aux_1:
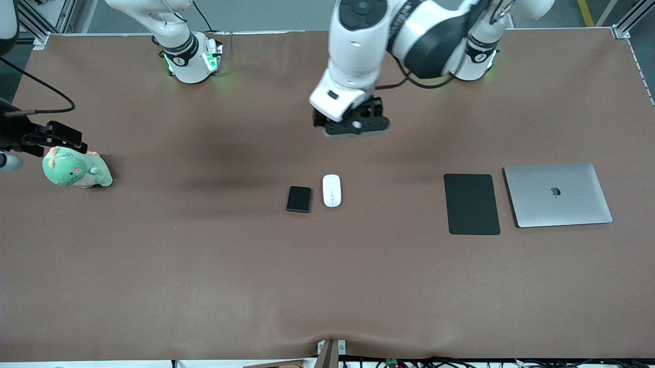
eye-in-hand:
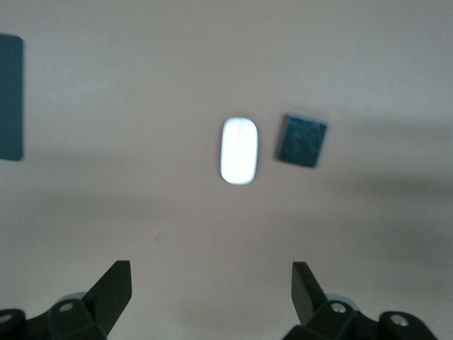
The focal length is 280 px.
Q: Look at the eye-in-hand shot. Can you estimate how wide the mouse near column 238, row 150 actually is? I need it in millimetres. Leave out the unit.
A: 63
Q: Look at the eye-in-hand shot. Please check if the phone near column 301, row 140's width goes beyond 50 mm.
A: yep
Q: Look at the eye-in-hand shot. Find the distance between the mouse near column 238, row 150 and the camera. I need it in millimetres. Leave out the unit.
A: 468
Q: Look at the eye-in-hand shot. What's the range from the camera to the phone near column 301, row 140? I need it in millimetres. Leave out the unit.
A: 479
